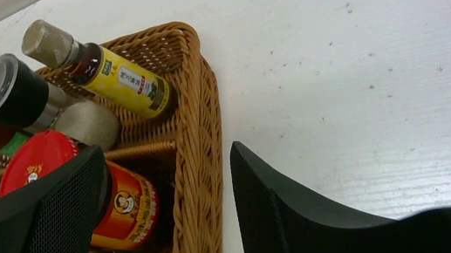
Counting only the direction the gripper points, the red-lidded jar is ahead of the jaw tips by 0.4 inches.
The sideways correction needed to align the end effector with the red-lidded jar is 1.0 inches to the left.
